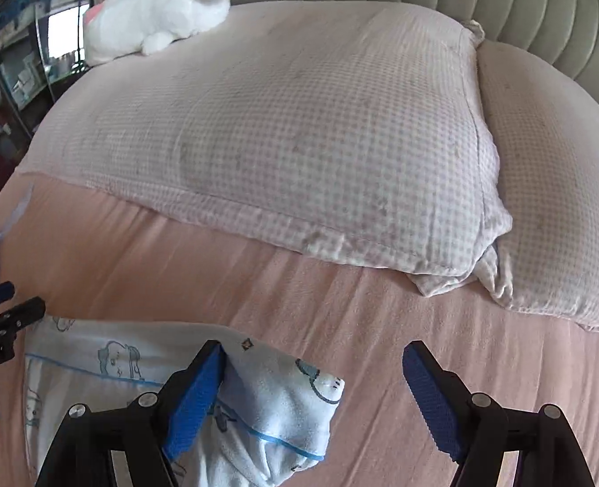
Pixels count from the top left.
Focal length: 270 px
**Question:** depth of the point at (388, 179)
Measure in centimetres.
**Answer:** 13.6

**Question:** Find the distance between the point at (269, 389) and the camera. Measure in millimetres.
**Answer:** 96

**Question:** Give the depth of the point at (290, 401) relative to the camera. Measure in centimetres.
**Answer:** 9.5

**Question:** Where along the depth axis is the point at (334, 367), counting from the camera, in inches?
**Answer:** 5.1

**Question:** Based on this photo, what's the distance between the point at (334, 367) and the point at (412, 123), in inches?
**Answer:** 5.5

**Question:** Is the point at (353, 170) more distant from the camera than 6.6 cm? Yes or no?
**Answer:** yes

